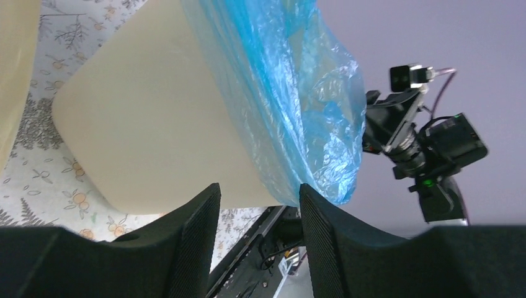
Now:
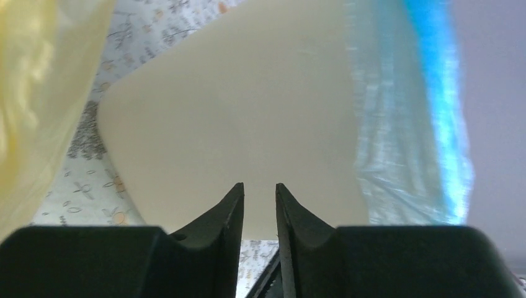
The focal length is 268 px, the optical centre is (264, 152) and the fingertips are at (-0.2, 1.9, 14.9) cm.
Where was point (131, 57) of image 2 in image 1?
[82, 55]
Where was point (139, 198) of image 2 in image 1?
[100, 181]
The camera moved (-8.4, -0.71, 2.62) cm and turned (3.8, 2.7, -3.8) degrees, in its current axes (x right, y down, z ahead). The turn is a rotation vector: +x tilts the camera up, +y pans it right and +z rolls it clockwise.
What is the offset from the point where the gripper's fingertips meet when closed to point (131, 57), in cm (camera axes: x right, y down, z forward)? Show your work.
In image 1: (82, 55)
Lens distortion: small
Without the rotation = (82, 55) rotated by (-3.8, -2.7, 3.8) degrees = (74, 60)
Parallax in x = 74 - 131 = -57 px
Pixels from centre = 74 - 264 = -190 px
Depth = (focal length * move right - pixels from centre * move ahead) / parallax = (268 * (-8.4) - (-190) * 2.62) / (-57) = (-2251.2 - (-497.8)) / (-57) = -1753.4 / (-57) = 30.8 cm
Right of the camera ≈ -15.6 cm
Down from the camera ≈ -11.0 cm
Offset = (right, down, depth) - fingertips = (-15.6, -11.0, 30.8) - (-0.2, 1.9, 14.9) = (-15.4, -12.9, 15.9) cm
Is that point where the fingertips would close? no
